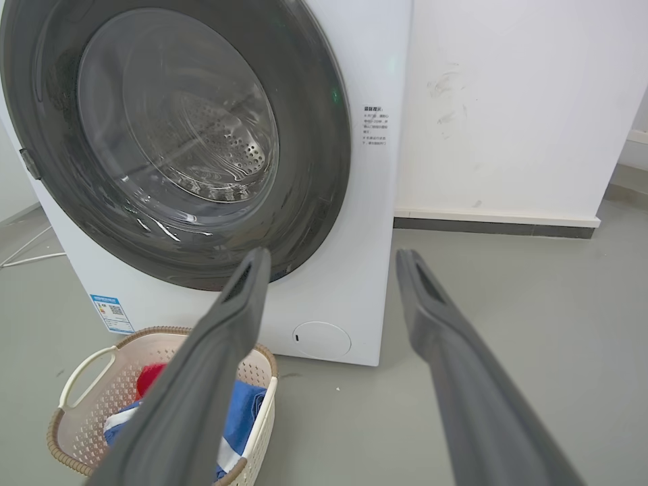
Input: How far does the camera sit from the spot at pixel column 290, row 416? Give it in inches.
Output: Close to 24.2 in.
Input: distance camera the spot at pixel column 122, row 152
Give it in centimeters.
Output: Roughly 53.3 cm.
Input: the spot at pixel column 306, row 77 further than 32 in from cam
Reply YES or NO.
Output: NO
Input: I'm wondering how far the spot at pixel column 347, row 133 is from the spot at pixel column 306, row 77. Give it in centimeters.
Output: It's about 7.5 cm.
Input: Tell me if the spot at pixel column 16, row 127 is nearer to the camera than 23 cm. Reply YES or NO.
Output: NO
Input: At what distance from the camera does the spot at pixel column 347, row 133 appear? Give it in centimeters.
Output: Roughly 37.8 cm from the viewpoint.
